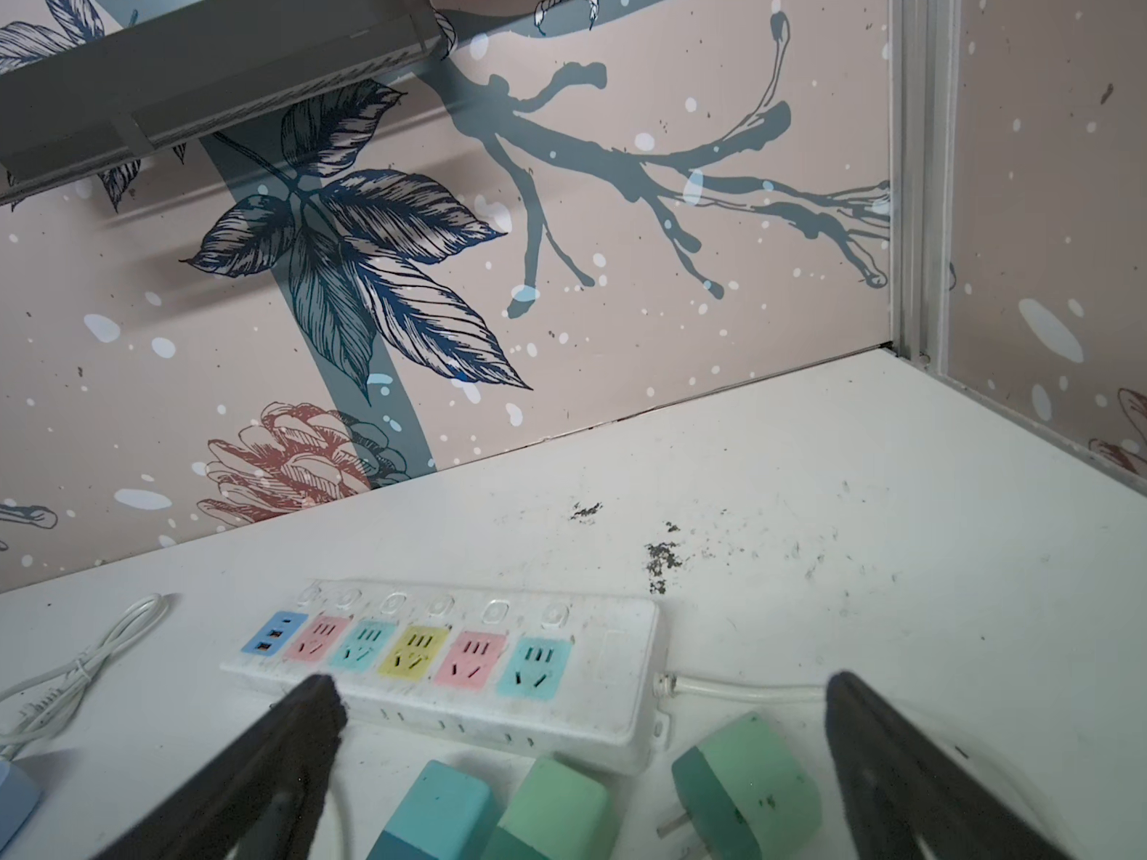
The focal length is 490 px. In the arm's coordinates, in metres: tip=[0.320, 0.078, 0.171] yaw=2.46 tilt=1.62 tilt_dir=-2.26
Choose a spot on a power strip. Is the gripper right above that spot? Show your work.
Power strip: pixel (522, 673)
Spot straight below the gripper: below the image
Error right in the image ≈ -0.065 m
Error up in the image ≈ 0.123 m
Image right, in the arm's axes = (cos(yaw), sin(yaw)) = (cos(2.46), sin(2.46)) = (-0.777, 0.630)
Image up, in the arm's axes = (-sin(yaw), cos(yaw)) = (-0.630, -0.777)
Move = error right · image right + error up · image up = -0.065 · (-0.777, 0.630) + 0.123 · (-0.630, -0.777) = (-0.027, -0.137) m
New position = tip + move = (0.320, 0.078) + (-0.027, -0.137) = (0.293, -0.059) m
Distance to move = √((-0.027)² + (-0.137)²) = 0.140 m
Lined up (within 0.02 m)? 0.140 ≥ 0.02, so no
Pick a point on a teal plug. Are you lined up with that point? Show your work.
Teal plug: pixel (745, 789)
Spot straight below the gripper: below the image
Error right in the image ≈ 0.033 m
Error up in the image ≈ 0.054 m
Image right, in the arm's axes = (cos(yaw), sin(yaw)) = (cos(2.46), sin(2.46)) = (-0.777, 0.630)
Image up, in the arm's axes = (-sin(yaw), cos(yaw)) = (-0.630, -0.777)
Move = error right · image right + error up · image up = 0.033 · (-0.777, 0.630) + 0.054 · (-0.630, -0.777) = (-0.060, -0.021) m
New position = tip + move = (0.320, 0.078) + (-0.060, -0.021) = (0.260, 0.057) m
Distance to move = √((-0.060)² + (-0.021)²) = 0.064 m
Lined up (within 0.02 m)? 0.064 ≥ 0.02, so no
